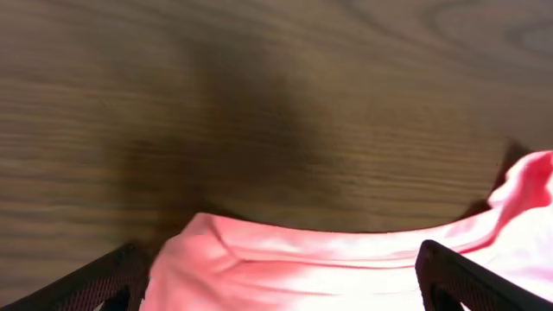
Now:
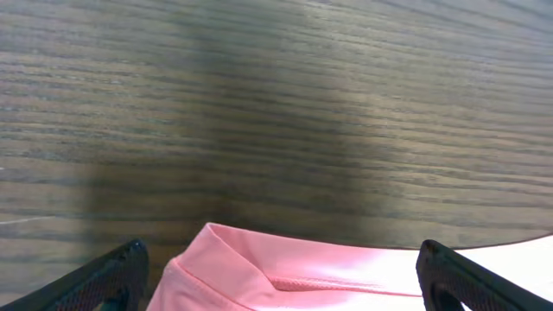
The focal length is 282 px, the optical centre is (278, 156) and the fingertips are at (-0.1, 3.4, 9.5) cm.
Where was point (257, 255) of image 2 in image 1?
[230, 236]
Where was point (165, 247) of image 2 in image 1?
[163, 230]
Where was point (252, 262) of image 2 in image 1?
[225, 241]
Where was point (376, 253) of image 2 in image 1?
[320, 235]
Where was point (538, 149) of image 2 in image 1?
[443, 158]
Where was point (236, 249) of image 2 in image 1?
[215, 232]
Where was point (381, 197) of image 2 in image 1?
[325, 194]
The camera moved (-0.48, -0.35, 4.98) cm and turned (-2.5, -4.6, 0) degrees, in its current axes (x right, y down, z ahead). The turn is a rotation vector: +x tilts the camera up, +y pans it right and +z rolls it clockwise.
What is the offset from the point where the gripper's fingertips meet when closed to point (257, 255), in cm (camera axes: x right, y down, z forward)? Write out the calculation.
In image 1: (230, 236)
Lens distortion: small
Corrected for the turn = (230, 236) rotated by (2.5, 4.6, 0) degrees = (253, 222)
Parallax in y = 222 - 255 = -33 px
Pixels from centre = 222 - 156 = 66 px
Depth = (focal length × move down - pixels from centre × move ahead) / parallax = (282 × (-0.35) - 66 × 4.98) / (-33) = (-98.7 - 328.68) / (-33) = -427.38 / (-33) = 13.0 cm
Right of the camera = (x - centre x) × depth / focal length = (257 - 278) × 13.0 / 282 = -1.0 cm
Down from the camera = (y - centre y) × depth / focal length = (255 - 156) × 13.0 / 282 = 4.6 cm
Offset = (right, down, depth) - fingertips = (-1.0, 4.6, 13.0) - (-0.1, 3.4, 9.5) = (-0.9, 1.2, 3.5) cm
Is that point where the fingertips would close? no
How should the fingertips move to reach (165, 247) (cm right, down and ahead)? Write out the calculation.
In image 1: (163, 230)
Lens distortion: small
Corrected for the turn = (163, 230) rotated by (2.5, 4.6, 0) degrees = (190, 215)
Parallax in y = 215 - 247 = -32 px
Pixels from centre = 215 - 156 = 59 px
Depth = (focal length × move down - pixels from centre × move ahead) / parallax = (282 × (-0.35) - 59 × 4.98) / (-32) = (-98.7 - 293.82) / (-32) = -392.52 / (-32) = 12.3 cm
Right of the camera = (x - centre x) × depth / focal length = (165 - 278) × 12.3 / 282 = -4.9 cm
Down from the camera = (y - centre y) × depth / focal length = (247 - 156) × 12.3 / 282 = 4.0 cm
Offset = (right, down, depth) - fingertips = (-4.9, 4.0, 12.3) - (-0.1, 3.4, 9.5) = (-4.8, 0.6, 2.8) cm
Is that point where the fingertips would close? no
